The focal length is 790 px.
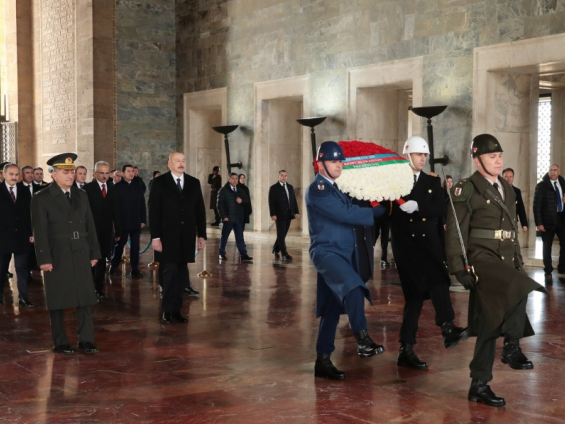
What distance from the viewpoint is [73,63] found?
21.3m

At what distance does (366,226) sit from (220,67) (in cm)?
1486

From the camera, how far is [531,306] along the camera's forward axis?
8.21 meters

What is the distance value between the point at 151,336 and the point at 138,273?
4.37 metres

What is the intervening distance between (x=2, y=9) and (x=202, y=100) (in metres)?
9.13

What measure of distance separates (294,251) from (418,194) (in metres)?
9.19

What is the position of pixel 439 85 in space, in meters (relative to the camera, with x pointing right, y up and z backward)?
(2.80, 2.25, -14.04)

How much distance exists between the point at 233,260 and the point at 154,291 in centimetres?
363

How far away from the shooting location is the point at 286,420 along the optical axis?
4.34m

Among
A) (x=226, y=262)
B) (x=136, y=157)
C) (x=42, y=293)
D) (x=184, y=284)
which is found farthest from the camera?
(x=136, y=157)

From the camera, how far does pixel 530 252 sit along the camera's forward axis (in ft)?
43.0

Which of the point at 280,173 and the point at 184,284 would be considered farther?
the point at 280,173

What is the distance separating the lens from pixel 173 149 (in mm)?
21258

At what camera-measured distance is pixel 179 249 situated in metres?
7.59

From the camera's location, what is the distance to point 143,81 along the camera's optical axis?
2068 centimetres

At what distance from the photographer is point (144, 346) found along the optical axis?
6.39 m

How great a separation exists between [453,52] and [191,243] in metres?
7.83

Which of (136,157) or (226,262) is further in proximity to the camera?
(136,157)

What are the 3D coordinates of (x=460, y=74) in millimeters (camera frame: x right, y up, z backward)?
(3086, 2384, -13658)

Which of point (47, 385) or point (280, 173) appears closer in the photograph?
point (47, 385)

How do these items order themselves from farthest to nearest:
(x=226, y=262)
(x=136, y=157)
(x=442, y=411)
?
1. (x=136, y=157)
2. (x=226, y=262)
3. (x=442, y=411)

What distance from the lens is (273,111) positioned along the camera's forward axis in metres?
18.4

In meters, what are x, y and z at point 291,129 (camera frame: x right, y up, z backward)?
(0.21, 1.96, -18.75)
